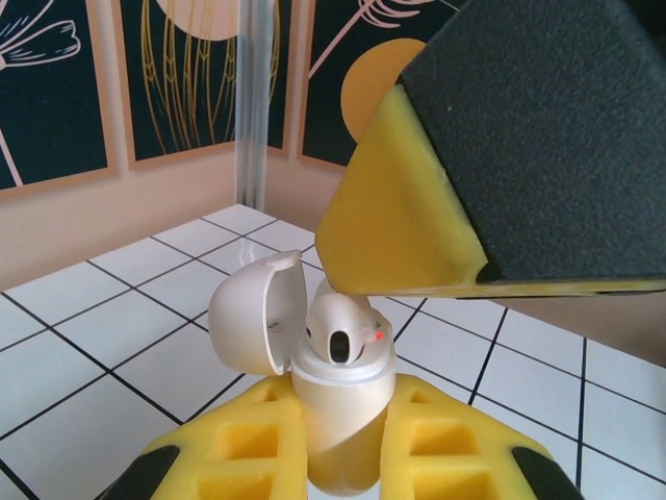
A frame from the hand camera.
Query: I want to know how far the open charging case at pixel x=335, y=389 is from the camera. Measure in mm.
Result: 74 millimetres.
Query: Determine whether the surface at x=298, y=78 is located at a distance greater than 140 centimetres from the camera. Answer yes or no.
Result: no
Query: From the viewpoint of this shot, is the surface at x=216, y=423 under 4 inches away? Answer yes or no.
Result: yes
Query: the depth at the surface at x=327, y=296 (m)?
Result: I'd estimate 0.081 metres.
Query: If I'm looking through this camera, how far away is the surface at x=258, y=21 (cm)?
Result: Estimated at 66.2 centimetres.
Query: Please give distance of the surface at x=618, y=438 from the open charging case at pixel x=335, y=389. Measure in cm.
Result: About 44.7 centimetres, straight-line.
